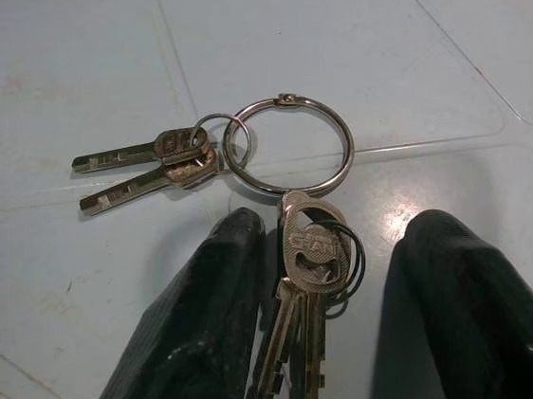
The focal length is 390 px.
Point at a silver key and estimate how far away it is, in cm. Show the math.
Pixel: (172, 147)
Edges: (73, 171), (207, 137)
Size in the image = sqrt((207 - 73)^2 + (171 - 137)^2) = 138 px
Actual size ≈ 4.1 cm
Depth = focal length * actual size / size in the image = 390 * 4.1 / 138 = 11.6 cm
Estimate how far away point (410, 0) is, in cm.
17.8
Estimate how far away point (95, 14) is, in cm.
15.5
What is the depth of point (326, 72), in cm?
14.7
